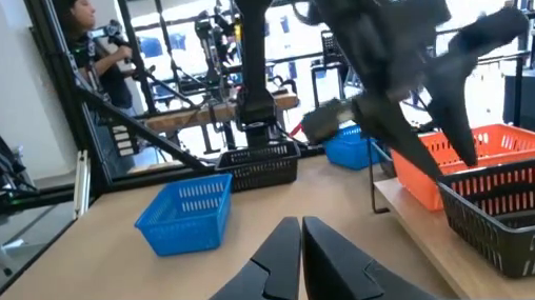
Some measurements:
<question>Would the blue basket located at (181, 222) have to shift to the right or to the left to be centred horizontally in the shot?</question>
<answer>Right.</answer>
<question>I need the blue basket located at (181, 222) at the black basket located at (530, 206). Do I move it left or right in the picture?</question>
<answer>Right.</answer>
